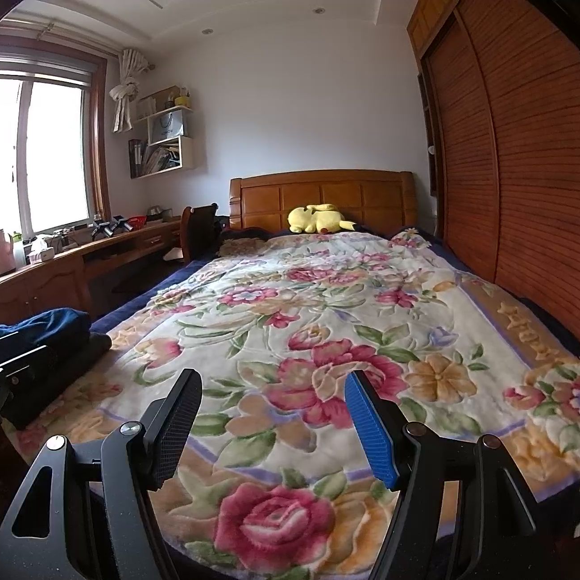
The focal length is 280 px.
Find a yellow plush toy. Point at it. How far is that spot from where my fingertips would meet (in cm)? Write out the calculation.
Where the fingertips would meet: at (276, 380), depth ~ 12.9 cm
Yellow plush toy: at (323, 218), depth ~ 176.5 cm
Forward = object depth - fingertip depth = 176.5 - 12.9 = 163.6 cm
Right of the fingertips ~ 32.4 cm
Down from the fingertips ~ -60.0 cm
Total distance = sqrt(forward**2 + right**2 + down**2) = sqrt(163.6**2 + 32.4**2 + (-60.0)**2) = 177.2 cm
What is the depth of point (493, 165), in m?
0.813
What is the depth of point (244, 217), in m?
2.017
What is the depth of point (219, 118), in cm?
183.0
